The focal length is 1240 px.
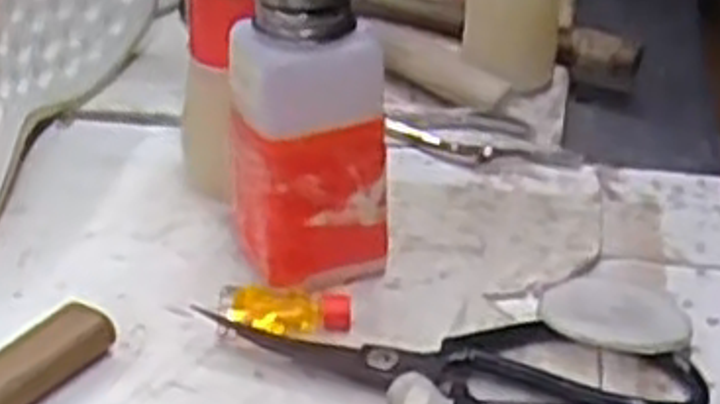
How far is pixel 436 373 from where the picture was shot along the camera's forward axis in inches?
18.17

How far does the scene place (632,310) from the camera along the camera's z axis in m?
0.500

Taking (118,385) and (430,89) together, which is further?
(430,89)

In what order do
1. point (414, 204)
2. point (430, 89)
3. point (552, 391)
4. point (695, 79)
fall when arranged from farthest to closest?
point (695, 79)
point (430, 89)
point (414, 204)
point (552, 391)

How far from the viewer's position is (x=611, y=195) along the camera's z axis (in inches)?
22.80

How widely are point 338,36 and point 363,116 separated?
3.3 cm

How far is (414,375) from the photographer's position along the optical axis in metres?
0.450

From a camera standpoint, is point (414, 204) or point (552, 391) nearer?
point (552, 391)

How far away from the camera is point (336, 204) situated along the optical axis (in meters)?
0.494

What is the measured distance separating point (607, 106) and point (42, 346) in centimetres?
35.5

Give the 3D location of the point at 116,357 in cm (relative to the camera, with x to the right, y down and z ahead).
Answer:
(-9.4, 6.0, 48.5)

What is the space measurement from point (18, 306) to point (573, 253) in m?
0.234

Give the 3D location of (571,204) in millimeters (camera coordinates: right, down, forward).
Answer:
(97, 1, 572)

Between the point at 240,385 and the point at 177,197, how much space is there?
126 mm

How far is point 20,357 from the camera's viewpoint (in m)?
0.463

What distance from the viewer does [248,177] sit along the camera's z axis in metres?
0.493

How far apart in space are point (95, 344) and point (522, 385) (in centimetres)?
16.3

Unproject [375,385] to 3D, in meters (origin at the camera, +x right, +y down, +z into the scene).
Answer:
(0.006, 0.068, 0.465)

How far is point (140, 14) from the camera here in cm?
68.4

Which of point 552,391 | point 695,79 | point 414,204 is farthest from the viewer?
point 695,79

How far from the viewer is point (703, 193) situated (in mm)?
581

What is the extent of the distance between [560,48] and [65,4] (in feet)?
0.885

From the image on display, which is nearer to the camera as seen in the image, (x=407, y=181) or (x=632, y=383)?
(x=632, y=383)
